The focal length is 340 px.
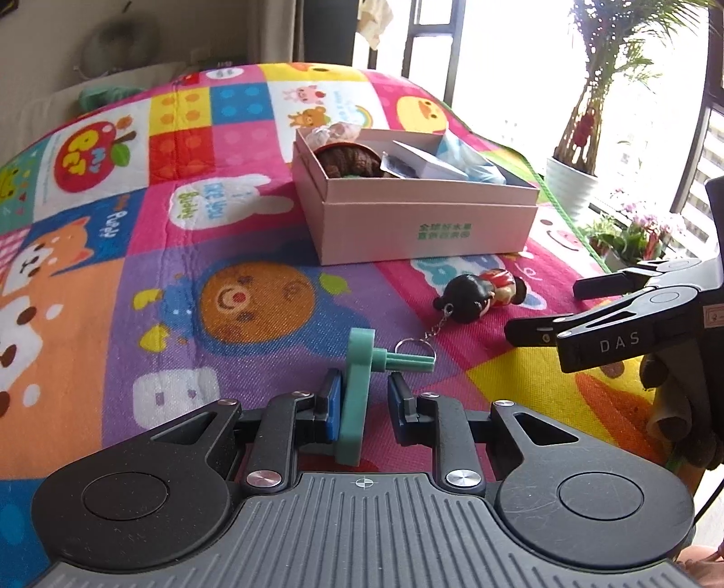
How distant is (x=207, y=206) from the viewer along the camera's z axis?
1.060 ft

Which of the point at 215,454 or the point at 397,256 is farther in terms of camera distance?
the point at 397,256

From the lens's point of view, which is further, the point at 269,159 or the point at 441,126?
the point at 441,126

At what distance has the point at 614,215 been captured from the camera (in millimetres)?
1319

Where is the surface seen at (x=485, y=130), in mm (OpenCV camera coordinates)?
(963, -1330, 2322)

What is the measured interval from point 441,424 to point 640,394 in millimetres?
198

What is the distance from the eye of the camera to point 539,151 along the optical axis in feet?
6.507

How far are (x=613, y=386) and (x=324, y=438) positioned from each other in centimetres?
19.8

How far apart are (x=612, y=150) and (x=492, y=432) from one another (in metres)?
2.116

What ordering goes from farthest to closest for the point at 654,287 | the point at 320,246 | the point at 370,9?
the point at 370,9
the point at 320,246
the point at 654,287

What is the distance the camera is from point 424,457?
141 mm

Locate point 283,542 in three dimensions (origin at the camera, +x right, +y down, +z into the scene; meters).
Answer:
(-0.013, 0.040, 0.044)

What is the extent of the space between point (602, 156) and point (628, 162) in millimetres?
197

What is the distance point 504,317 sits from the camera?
226mm

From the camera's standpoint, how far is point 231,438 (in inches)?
3.13

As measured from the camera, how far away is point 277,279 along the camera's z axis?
0.768 feet

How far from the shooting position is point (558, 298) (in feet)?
0.825
